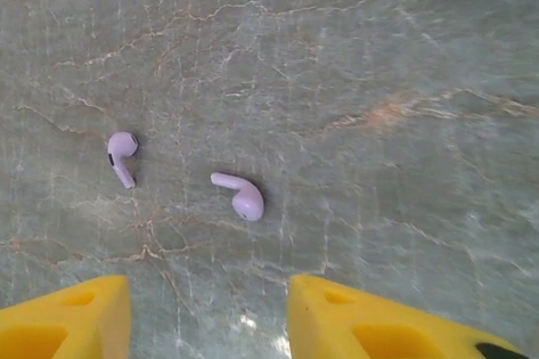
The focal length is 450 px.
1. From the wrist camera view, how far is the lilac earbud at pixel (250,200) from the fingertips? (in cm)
about 11.9 cm
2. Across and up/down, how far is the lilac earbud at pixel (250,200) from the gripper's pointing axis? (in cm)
right 2.0 cm, down 5.1 cm
